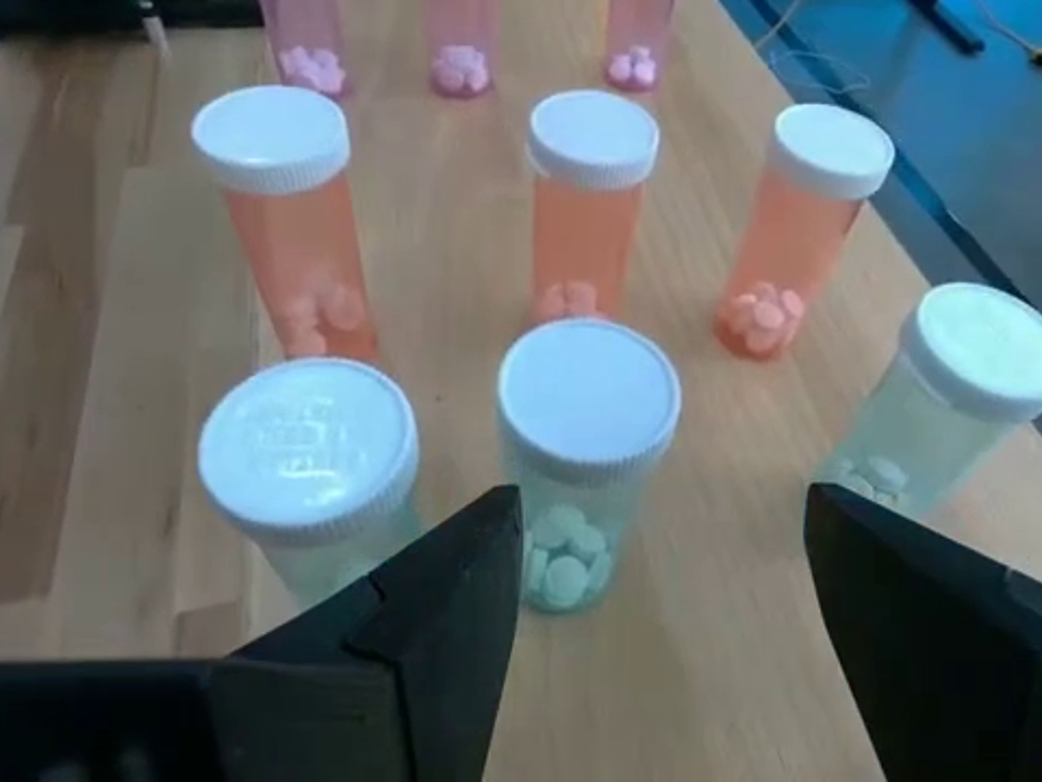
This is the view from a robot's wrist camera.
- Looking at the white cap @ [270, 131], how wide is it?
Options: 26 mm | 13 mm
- 26 mm
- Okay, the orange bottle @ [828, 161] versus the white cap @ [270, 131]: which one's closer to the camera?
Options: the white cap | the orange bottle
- the white cap
